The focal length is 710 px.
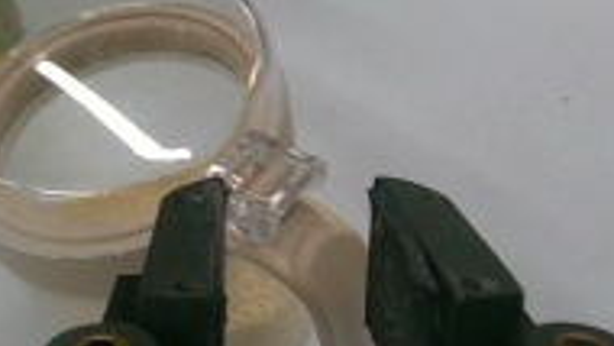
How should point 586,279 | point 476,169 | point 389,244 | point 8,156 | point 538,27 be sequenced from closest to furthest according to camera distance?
point 389,244 < point 8,156 < point 586,279 < point 476,169 < point 538,27

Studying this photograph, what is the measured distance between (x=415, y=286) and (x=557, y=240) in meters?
0.17

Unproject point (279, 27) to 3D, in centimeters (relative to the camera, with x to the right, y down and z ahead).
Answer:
(-1.3, -6.5, 31.9)

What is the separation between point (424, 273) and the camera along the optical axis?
0.273ft

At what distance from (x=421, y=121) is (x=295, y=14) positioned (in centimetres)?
8.7

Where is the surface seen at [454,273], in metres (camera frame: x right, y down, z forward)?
(0.016, 0.011, 0.080)

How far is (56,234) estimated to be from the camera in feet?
0.45

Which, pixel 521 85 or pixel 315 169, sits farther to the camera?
pixel 521 85

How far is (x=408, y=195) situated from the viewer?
100mm

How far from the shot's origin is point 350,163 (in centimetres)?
26.3

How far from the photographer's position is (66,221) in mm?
138

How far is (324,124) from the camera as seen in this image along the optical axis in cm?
27.7

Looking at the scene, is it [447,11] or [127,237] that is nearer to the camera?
[127,237]

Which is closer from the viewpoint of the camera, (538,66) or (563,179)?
(563,179)

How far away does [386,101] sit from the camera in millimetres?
282

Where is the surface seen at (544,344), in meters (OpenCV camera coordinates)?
(0.024, 0.018, 0.074)

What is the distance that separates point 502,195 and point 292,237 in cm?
14.7

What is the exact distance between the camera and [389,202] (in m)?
0.10

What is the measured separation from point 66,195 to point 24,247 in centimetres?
1.3

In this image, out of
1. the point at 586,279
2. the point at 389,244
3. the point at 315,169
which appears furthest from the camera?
the point at 586,279

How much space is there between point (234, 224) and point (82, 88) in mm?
86

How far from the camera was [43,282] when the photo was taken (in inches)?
5.54
